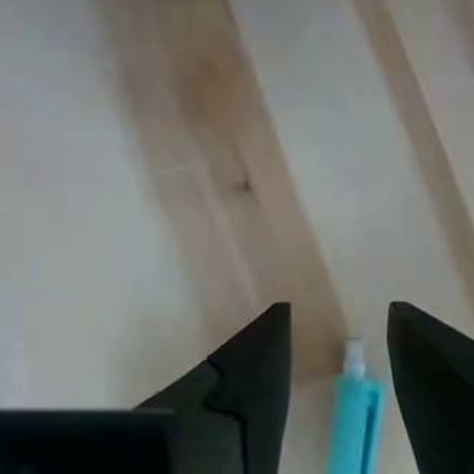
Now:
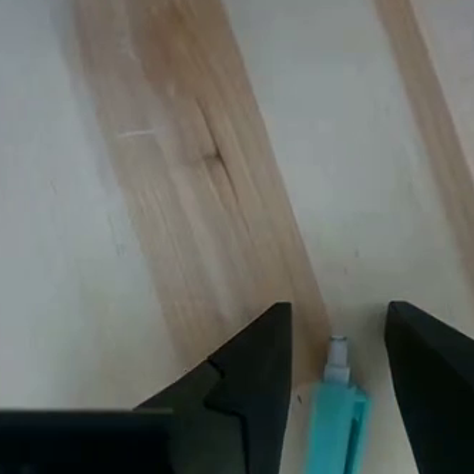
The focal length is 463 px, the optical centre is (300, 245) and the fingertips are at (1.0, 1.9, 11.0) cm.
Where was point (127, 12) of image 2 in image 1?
[168, 73]
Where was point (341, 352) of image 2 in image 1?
[358, 350]
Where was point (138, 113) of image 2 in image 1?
[178, 152]
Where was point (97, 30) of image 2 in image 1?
[144, 88]
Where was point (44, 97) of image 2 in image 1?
[102, 143]
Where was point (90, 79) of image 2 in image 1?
[137, 125]
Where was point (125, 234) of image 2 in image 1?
[172, 253]
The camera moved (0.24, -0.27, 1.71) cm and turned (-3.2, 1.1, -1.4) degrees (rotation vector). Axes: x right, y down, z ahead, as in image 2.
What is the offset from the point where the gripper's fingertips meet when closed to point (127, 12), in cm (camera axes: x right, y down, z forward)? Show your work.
In image 1: (168, 73)
Lens distortion: small
Corrected for the turn = (168, 73) rotated by (3.2, -1.1, 1.4) degrees = (160, 38)
Shift in x = 160 - 127 = 33 px
Pixels from centre = 160 - 300 = -140 px
Depth = (focal length × move right - pixels from centre × move ahead) / shift = (463 × 0.24 - (-140) × 1.71) / 33 = (111.12 - (-239.4)) / 33 = 350.52 / 33 = 10.6 cm
Right of the camera = (x - centre x) × depth / focal length = (127 - 300) × 10.6 / 463 = -4.0 cm
Down from the camera = (y - centre y) × depth / focal length = (12 - 245) × 10.6 / 463 = -5.3 cm
From the fingertips = (right, down, depth) - fingertips = (-4.0, -5.3, 10.6) - (1.0, 1.9, 11.0) = (-5.0, -7.2, -0.4) cm
Between the fingers? no
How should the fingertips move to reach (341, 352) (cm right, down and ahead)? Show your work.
In image 1: (358, 350)
Lens distortion: small
Corrected for the turn = (358, 350) rotated by (3.2, -1.1, 1.4) degrees = (346, 324)
Shift in y = 324 - 352 = -28 px
Pixels from centre = 324 - 245 = 79 px
Depth = (focal length × move down - pixels from centre × move ahead) / shift = (463 × (-0.27) - 79 × 1.71) / (-28) = (-125.01 - 135.09) / (-28) = -260.1 / (-28) = 9.3 cm
Right of the camera = (x - centre x) × depth / focal length = (341 - 300) × 9.3 / 463 = 0.8 cm
Down from the camera = (y - centre y) × depth / focal length = (352 - 245) × 9.3 / 463 = 2.1 cm
From the fingertips = (right, down, depth) - fingertips = (0.8, 2.1, 9.3) - (1.0, 1.9, 11.0) = (-0.2, 0.2, -1.7) cm
Between the fingers? yes
